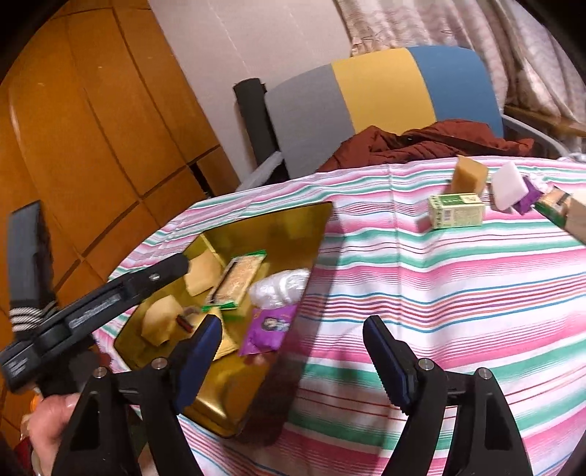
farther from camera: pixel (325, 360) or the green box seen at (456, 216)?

the green box seen at (456, 216)

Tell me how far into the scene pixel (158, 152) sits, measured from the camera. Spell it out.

eighty-nine centimetres

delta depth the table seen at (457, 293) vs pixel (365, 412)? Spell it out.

four centimetres

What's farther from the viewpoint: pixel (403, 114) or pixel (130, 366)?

pixel (403, 114)

